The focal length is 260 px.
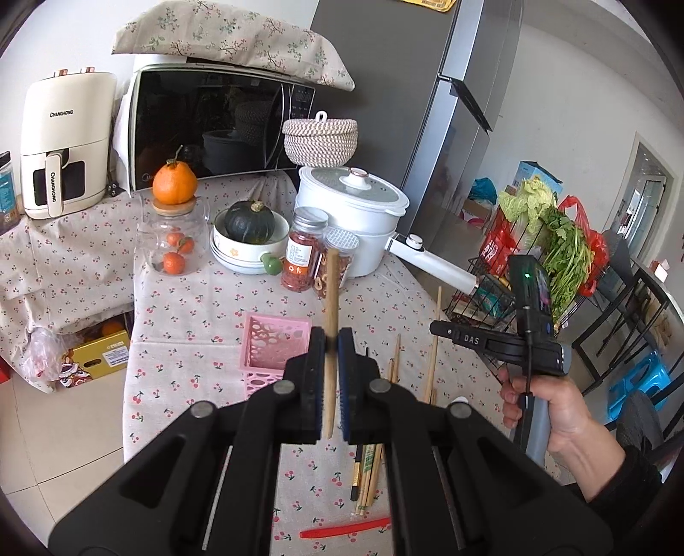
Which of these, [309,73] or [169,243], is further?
[309,73]

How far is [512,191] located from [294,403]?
1.378 meters

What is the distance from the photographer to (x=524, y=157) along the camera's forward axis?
1.983 meters

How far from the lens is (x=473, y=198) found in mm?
2319

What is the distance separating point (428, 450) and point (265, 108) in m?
0.651

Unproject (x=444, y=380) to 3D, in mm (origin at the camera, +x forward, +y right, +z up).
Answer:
(389, 194, -188)

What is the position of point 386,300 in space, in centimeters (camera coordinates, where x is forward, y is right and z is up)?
(53.3, 11.6, -6.4)

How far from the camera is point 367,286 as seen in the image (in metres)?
0.552

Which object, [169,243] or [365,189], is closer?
[169,243]

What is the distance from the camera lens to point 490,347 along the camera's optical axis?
0.194 metres

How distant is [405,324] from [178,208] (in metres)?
0.462

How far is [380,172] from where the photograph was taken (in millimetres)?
736

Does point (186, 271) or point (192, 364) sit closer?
point (192, 364)

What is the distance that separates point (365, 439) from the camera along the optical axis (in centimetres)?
6.6

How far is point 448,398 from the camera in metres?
0.358

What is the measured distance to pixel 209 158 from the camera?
496mm

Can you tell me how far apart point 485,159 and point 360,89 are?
2272 mm

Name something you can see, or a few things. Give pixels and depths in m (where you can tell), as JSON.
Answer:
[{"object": "cherry-print worktop", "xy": [192, 300], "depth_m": 0.393}, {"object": "pink perforated basket", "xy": [272, 342], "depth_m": 0.314}, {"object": "wooden chopstick", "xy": [331, 300], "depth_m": 0.130}, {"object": "red utensil", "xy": [345, 530]}]
